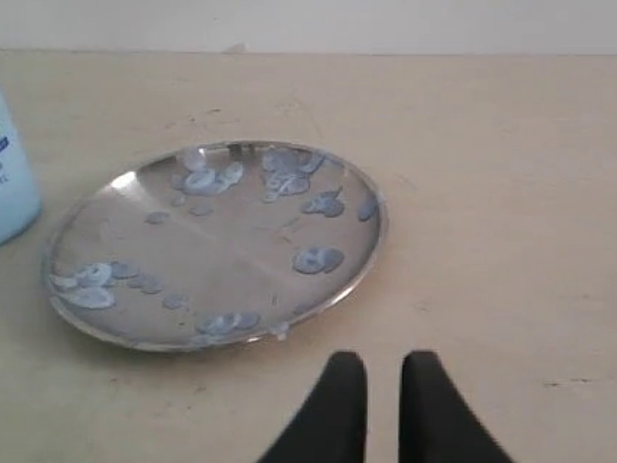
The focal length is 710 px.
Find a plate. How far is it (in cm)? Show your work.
Pixel: (219, 244)
Edge pixels: (42, 268), (386, 222)
Span in pixels = √((386 - 42)² + (268 - 222)²) = 347 px
True span ≈ 20.0 cm
Depth = focal length × true span / span in pixels = 710 × 20.0 / 347 = 40.9 cm
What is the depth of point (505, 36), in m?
0.656
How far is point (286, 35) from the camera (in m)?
0.677
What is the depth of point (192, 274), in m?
0.423
